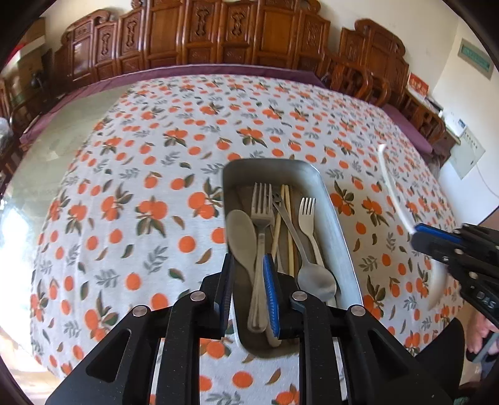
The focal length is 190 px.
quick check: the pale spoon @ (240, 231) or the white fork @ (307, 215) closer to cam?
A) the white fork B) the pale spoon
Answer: B
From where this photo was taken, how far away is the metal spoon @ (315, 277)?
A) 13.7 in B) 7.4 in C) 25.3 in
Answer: B
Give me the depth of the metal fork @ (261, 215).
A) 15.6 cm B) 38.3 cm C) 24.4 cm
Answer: C
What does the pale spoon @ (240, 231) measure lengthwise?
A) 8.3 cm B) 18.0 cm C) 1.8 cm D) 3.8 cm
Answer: A
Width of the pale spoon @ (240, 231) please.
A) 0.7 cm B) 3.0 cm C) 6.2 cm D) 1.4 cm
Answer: B
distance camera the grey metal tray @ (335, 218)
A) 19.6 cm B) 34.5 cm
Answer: A
